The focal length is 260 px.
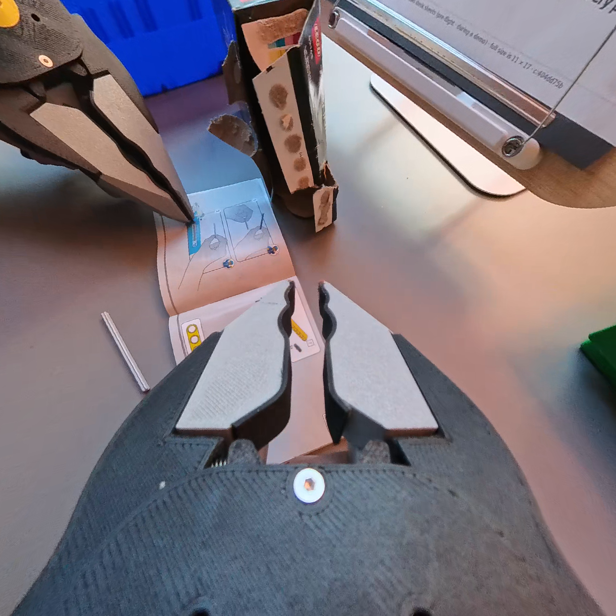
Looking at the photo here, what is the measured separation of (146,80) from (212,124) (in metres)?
0.18

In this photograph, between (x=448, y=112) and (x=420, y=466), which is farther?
(x=448, y=112)

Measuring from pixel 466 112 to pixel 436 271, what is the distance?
0.359ft

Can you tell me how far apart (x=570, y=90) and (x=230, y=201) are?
0.800ft

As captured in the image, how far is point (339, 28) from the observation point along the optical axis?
0.22 meters

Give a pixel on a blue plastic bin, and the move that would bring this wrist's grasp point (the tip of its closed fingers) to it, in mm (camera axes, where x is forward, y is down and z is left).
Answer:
[160, 43], offset (110, -255, 150)

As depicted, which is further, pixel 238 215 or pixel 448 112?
pixel 238 215

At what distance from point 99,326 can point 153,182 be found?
116 mm

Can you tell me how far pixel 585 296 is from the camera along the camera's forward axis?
20.3cm

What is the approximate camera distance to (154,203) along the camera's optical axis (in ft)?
0.67

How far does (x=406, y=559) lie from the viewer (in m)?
0.04

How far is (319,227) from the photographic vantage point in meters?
0.21

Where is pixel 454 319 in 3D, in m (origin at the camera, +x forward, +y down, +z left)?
(0.196, 0.009, -0.111)

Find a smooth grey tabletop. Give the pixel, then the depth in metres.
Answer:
(433, 266), 0.214 metres

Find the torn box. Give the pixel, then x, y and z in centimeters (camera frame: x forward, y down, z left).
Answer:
(300, 100), at (13.8, -11.1, 0.4)

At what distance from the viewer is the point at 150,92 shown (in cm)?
29.4

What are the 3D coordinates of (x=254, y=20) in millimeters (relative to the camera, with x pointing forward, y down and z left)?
(130, -145, 27)

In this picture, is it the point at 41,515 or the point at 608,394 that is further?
the point at 608,394

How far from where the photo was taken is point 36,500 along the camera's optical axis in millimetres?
151

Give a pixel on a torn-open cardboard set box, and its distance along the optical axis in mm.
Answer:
(293, 133), 152 mm

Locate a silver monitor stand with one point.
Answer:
[443, 133]

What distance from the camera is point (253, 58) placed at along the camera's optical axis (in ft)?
0.45
